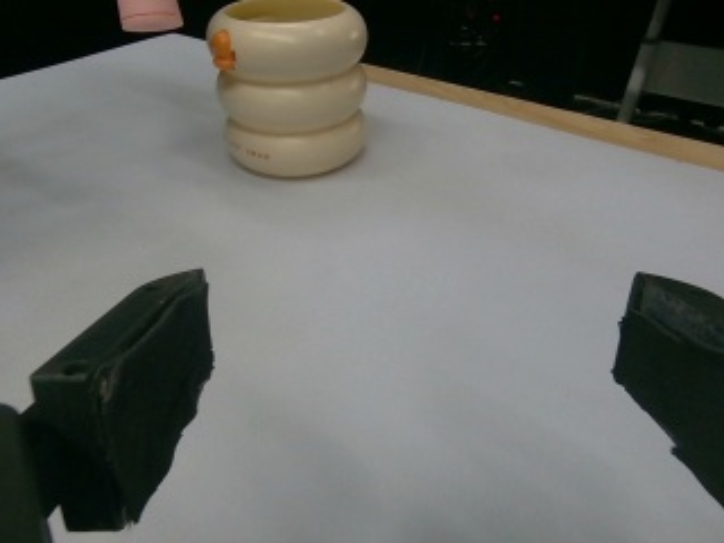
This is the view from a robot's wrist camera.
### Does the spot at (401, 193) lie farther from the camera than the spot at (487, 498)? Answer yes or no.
Yes.

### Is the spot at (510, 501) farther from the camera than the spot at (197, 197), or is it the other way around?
spot at (197, 197)

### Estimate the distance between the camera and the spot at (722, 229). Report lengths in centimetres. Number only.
28.7

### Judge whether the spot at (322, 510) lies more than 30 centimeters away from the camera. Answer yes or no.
No.

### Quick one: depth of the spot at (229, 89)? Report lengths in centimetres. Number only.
31.0

